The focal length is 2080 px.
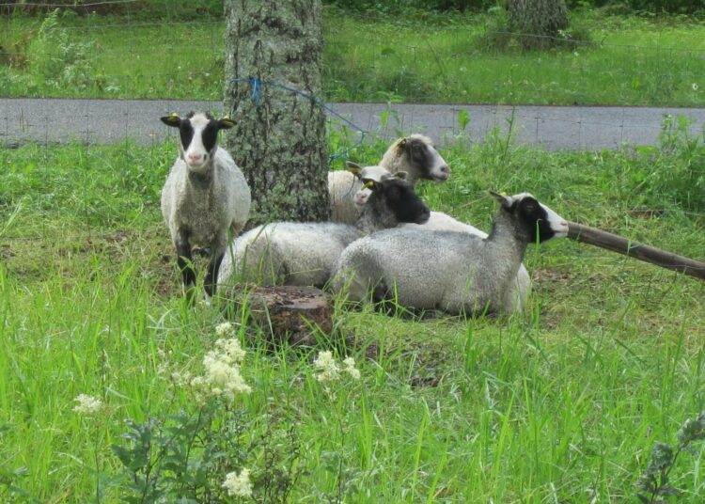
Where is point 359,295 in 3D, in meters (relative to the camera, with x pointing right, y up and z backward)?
(0.05, -0.31, -14.55)

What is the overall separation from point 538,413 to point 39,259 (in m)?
6.89

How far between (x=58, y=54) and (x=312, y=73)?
1662 cm

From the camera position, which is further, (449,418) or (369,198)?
(369,198)

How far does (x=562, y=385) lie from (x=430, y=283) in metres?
4.74

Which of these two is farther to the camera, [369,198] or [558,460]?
[369,198]

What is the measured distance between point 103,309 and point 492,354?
1.93 metres

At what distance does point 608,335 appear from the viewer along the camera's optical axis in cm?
1175

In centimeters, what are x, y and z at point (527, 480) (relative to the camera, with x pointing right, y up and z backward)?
(64, -83, -756)

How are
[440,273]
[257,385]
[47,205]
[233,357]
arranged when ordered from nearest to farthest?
1. [233,357]
2. [257,385]
3. [440,273]
4. [47,205]

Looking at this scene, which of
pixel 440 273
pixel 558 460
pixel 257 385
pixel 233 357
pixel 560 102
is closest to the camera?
pixel 233 357

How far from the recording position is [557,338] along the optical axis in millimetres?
11816

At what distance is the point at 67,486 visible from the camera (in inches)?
285

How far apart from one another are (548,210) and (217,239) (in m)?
2.36

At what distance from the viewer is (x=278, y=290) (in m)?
11.6

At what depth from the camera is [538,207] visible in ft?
48.1

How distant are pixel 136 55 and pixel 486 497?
30101 mm

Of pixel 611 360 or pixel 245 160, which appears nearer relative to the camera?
pixel 611 360

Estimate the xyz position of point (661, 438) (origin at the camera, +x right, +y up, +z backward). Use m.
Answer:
(1.24, -0.75, -8.30)

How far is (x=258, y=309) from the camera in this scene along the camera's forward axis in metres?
11.0

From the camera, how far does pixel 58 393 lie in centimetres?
857

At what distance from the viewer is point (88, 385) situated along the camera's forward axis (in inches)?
337

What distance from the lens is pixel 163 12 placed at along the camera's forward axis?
169ft
